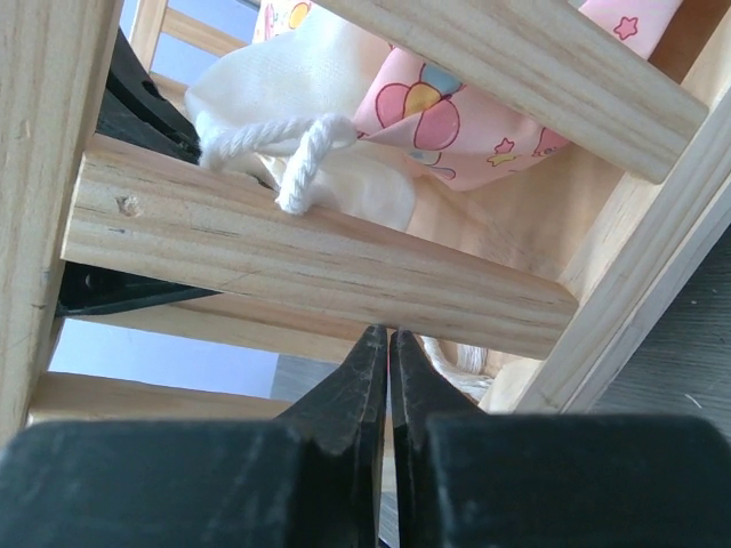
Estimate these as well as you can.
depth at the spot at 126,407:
14.6 cm
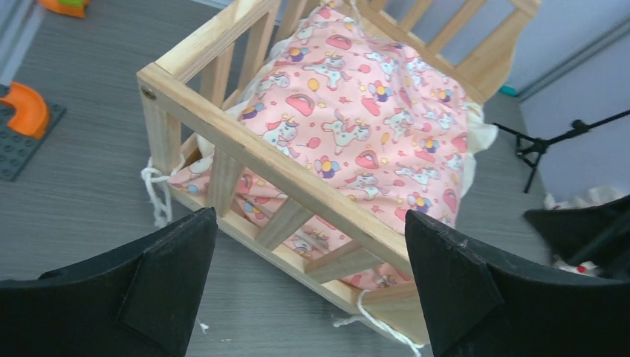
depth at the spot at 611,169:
71.5 cm
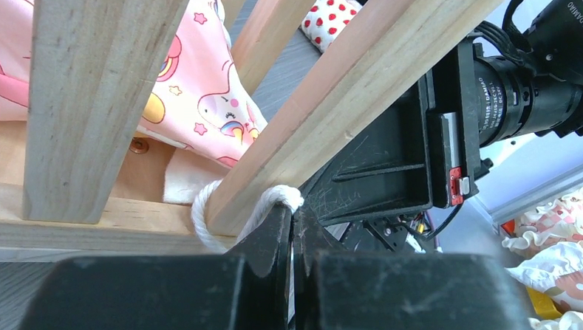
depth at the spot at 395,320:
3.0 cm
